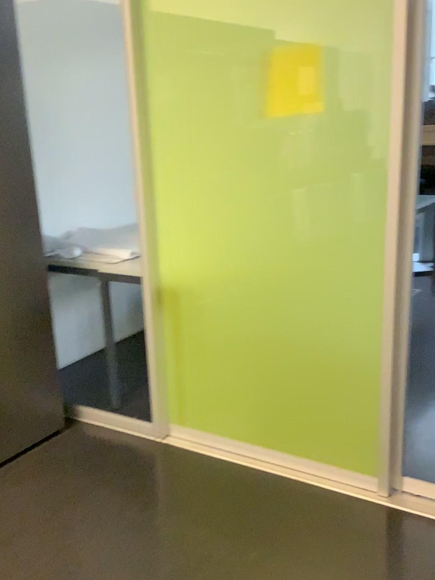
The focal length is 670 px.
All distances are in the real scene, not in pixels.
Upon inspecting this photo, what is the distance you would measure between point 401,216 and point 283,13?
779mm

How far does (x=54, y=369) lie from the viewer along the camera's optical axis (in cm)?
383

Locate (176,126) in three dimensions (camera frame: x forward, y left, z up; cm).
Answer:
(255, 16, 62)

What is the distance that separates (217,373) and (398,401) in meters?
0.75

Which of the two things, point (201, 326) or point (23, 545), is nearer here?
point (23, 545)

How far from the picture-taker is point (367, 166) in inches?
86.7

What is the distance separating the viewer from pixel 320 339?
244 cm

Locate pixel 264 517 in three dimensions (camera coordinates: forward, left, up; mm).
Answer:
(2365, -167, -811)

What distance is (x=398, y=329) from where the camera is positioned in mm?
2284

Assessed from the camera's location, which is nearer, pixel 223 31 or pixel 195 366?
pixel 223 31

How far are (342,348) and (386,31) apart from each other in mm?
1060

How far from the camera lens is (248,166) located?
243 cm

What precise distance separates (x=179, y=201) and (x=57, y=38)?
1.64 meters

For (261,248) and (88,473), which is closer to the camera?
(261,248)

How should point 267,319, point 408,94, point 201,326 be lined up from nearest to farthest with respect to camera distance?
1. point 408,94
2. point 267,319
3. point 201,326

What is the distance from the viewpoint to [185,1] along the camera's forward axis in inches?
94.4

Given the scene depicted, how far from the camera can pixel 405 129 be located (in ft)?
7.05

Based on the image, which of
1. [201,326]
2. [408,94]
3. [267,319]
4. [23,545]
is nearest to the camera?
[408,94]

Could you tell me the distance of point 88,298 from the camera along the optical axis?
13.0 ft

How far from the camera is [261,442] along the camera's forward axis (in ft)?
8.89

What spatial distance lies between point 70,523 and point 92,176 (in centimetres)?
214

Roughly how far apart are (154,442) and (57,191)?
1667mm

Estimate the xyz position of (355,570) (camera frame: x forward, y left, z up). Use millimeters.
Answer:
(2064, -429, -874)
